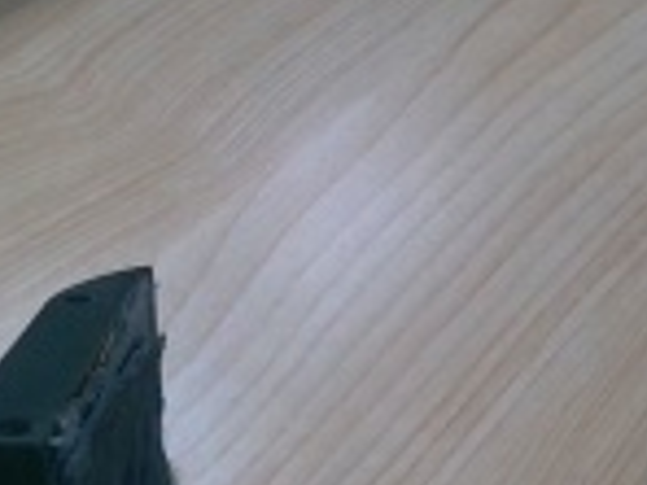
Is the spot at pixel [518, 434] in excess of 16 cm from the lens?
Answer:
Yes.
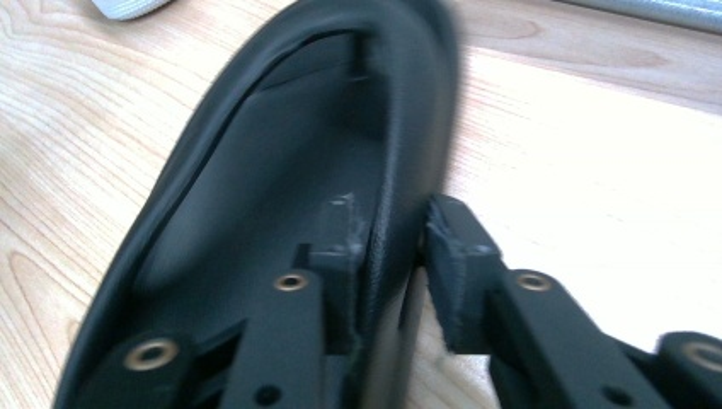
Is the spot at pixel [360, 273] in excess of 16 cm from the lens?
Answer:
No.
